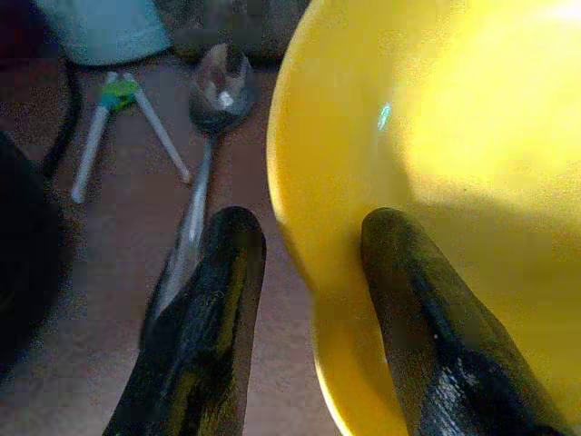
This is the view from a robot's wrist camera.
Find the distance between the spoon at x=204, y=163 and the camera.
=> approx. 7.5 inches
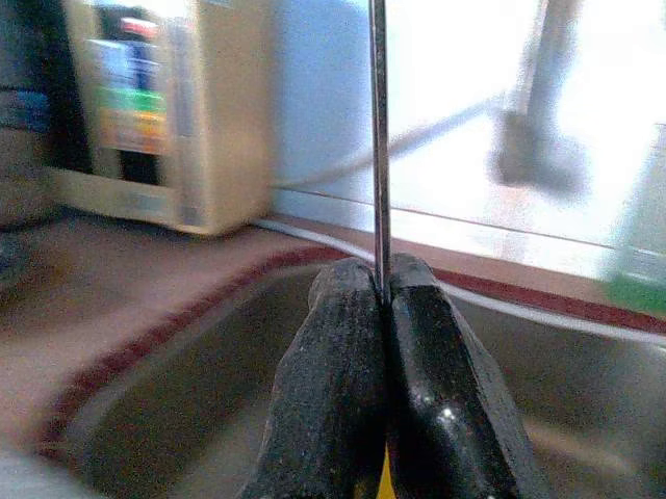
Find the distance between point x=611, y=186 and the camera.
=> approx. 16.4 inches
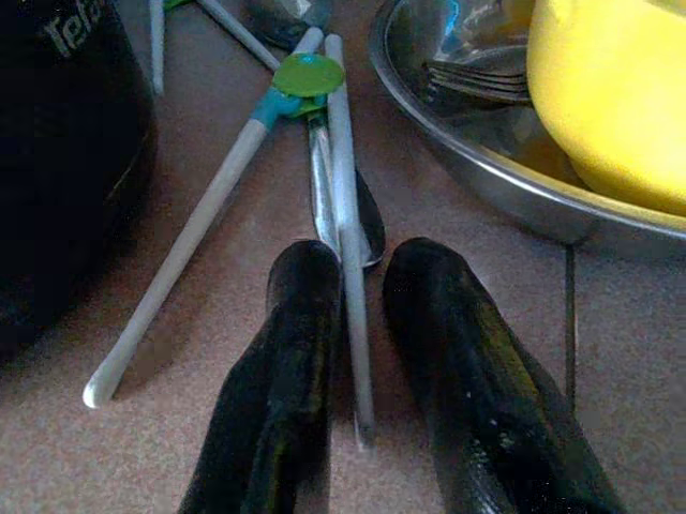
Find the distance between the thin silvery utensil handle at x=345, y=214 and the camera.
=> approx. 4.7 inches
